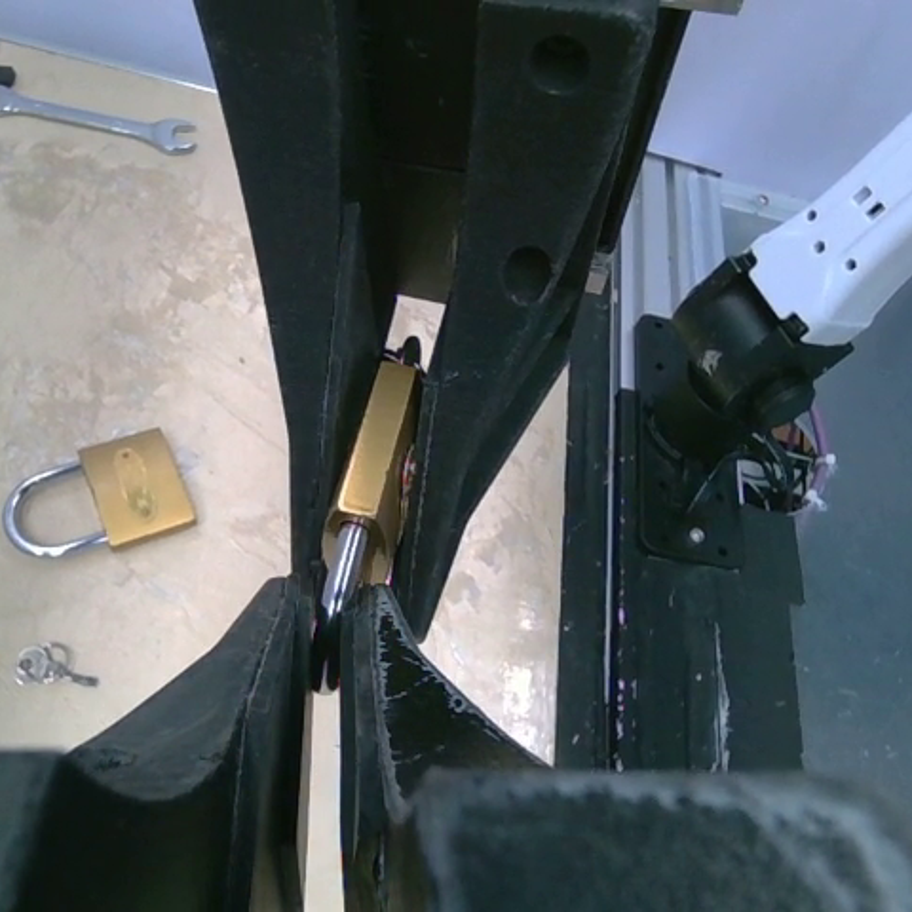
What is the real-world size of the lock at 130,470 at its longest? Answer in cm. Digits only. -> 10.2
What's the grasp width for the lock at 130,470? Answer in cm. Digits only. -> 5.6
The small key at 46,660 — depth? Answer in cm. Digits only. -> 43.3
